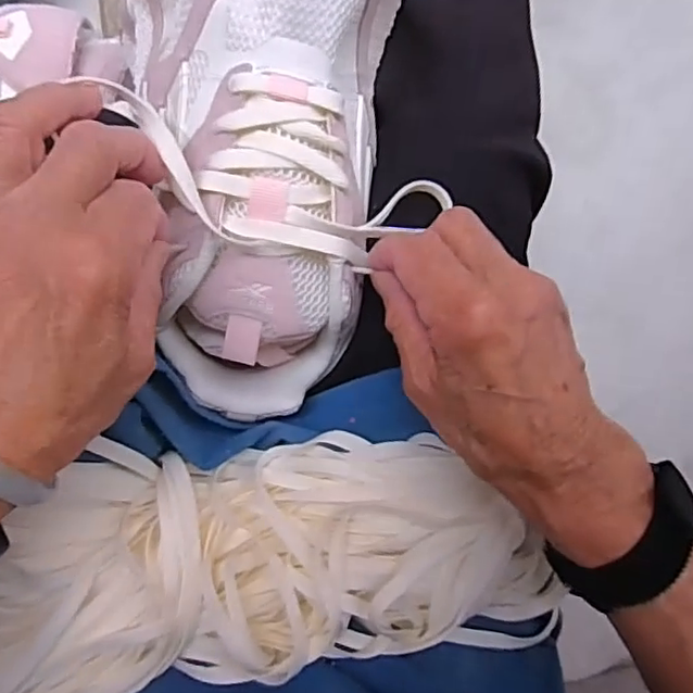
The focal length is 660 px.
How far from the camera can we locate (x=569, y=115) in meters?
0.709

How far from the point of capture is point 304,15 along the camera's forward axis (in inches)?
10.46

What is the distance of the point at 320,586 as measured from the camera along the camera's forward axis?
0.308 metres

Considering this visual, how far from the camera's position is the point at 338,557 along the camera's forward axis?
0.312m

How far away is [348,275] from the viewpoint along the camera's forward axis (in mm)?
299

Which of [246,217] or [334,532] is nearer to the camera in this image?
[246,217]

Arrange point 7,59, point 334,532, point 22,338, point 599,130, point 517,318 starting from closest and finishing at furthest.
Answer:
point 22,338
point 517,318
point 334,532
point 7,59
point 599,130

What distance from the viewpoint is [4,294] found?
194 millimetres

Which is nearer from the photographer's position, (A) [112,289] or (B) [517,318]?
(A) [112,289]

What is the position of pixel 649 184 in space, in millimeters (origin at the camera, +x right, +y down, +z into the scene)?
(330, -178, 746)

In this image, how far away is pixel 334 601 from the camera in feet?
1.009

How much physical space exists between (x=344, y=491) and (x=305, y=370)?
6.6cm

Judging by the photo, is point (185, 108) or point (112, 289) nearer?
point (112, 289)

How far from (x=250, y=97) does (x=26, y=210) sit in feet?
0.358

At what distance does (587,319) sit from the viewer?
781 millimetres

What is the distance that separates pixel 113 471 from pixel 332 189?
6.56 inches

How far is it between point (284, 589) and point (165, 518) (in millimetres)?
64

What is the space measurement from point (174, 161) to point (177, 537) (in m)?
0.168

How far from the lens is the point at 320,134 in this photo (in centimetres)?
27.7

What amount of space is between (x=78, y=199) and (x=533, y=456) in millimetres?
185

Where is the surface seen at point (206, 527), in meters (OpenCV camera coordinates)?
(-0.067, 0.087, 0.314)

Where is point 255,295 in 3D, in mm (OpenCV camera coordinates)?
(-40, -22, 288)

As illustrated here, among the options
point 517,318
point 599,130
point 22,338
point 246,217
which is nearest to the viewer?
point 22,338
